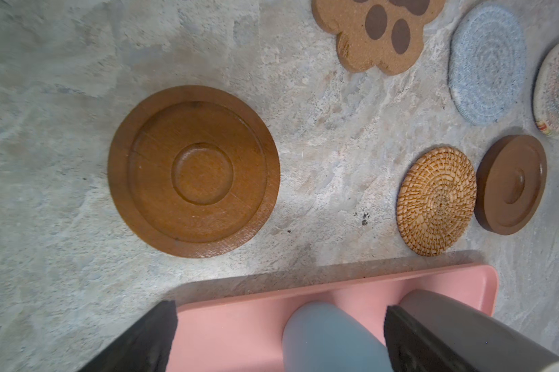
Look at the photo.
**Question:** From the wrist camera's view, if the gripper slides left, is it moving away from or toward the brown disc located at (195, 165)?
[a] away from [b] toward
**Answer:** [b]

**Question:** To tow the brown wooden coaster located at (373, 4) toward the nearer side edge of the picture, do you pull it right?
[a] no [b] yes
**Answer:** [b]

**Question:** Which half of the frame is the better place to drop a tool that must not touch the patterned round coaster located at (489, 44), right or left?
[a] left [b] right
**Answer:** [a]

